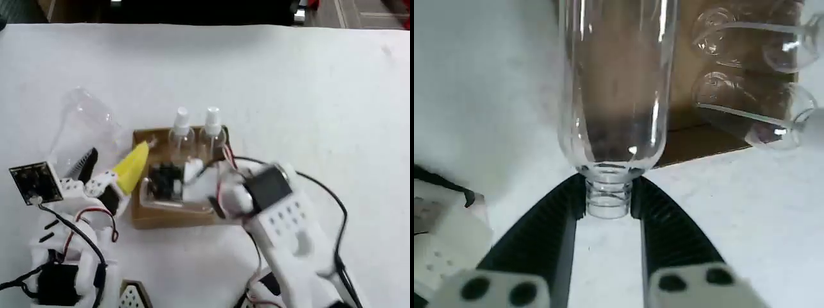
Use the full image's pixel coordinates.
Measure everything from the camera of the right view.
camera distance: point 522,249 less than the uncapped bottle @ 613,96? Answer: yes
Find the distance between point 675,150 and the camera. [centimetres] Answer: around 22.8 cm
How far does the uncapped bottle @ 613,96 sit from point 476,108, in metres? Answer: around 0.142 m
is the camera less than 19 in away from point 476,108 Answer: yes
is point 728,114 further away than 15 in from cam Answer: no
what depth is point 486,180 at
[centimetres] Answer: around 22.7 cm
